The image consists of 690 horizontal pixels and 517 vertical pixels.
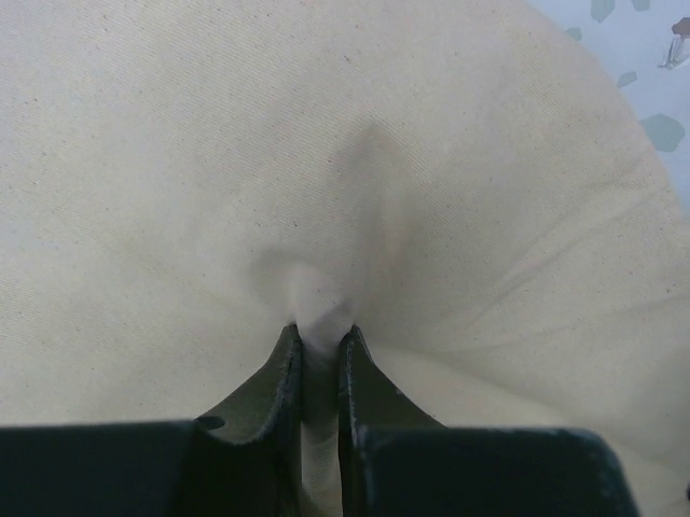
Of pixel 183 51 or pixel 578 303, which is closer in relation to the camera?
pixel 183 51

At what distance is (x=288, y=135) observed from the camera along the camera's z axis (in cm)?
14.9

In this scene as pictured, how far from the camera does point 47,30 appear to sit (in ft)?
0.463

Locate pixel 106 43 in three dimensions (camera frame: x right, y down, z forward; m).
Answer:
(-0.085, -0.076, 0.144)

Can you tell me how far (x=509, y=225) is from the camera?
0.544 ft

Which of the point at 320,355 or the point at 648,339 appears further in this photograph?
the point at 648,339

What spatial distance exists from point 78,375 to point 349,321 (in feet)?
0.353

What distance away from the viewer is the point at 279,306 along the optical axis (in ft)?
0.512

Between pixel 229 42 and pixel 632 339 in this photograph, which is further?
pixel 632 339

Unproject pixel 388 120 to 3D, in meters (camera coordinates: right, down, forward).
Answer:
(0.013, -0.051, 0.151)

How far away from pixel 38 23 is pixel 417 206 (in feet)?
0.474

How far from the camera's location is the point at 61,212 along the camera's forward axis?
0.156 meters

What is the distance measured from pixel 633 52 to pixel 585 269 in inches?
3.27

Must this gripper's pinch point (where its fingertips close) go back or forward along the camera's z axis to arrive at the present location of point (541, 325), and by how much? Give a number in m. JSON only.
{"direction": "forward", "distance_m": 0.026}

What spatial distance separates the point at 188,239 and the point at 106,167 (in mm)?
40

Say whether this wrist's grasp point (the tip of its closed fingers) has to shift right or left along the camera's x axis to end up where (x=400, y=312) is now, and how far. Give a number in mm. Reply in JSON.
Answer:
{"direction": "right", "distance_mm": 27}

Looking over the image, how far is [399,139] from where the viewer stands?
153 millimetres

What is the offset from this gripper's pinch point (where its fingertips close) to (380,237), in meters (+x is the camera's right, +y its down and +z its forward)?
(0.019, -0.034, 0.009)

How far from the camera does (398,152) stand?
0.153 m

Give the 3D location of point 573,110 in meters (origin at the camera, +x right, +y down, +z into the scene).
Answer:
(0.086, -0.059, 0.163)

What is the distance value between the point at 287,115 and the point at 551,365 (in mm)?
146

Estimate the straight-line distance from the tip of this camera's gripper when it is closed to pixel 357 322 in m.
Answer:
0.016

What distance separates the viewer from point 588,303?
17.4 centimetres

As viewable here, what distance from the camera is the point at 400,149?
153 mm

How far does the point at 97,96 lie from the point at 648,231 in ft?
0.712
